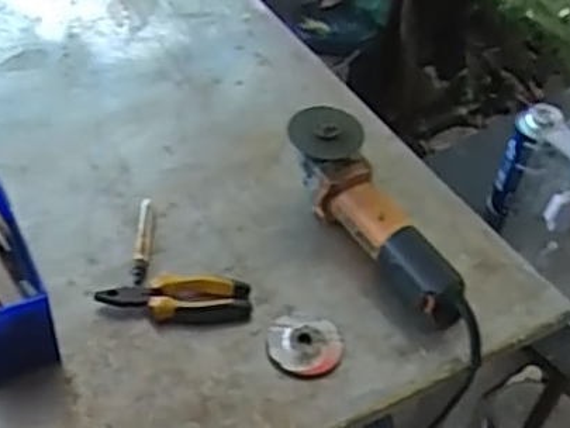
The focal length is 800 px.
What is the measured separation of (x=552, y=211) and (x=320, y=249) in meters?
0.324

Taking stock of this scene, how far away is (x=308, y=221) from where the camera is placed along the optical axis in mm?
925

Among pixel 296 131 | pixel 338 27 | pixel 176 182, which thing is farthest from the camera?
pixel 338 27

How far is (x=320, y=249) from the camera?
0.918 m

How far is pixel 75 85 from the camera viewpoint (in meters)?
1.081

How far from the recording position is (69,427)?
72.4cm

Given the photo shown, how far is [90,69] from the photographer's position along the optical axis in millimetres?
1132

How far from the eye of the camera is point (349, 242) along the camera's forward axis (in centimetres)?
90.9

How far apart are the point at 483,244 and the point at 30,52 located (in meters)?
0.645

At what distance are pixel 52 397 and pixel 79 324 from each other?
0.078m

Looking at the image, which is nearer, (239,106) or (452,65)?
(239,106)

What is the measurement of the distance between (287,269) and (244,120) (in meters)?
0.375

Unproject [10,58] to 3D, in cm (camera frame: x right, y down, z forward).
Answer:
(-37.3, -21.1, 107.1)

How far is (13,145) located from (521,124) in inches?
28.06

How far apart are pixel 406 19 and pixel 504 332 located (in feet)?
4.804

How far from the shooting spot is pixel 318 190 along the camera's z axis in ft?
2.970

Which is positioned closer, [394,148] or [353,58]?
[394,148]

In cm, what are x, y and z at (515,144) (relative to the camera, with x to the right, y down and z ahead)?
(33.1, -10.0, 115.2)

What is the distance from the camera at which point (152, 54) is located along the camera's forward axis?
1156 millimetres

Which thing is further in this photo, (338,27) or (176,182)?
(338,27)

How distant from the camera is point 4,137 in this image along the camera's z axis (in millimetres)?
1074

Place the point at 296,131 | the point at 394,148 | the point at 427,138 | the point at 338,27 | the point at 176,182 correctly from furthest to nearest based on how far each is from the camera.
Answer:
the point at 427,138 > the point at 338,27 > the point at 394,148 > the point at 176,182 > the point at 296,131

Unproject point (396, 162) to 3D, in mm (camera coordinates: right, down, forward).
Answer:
(156, -72, 1125)
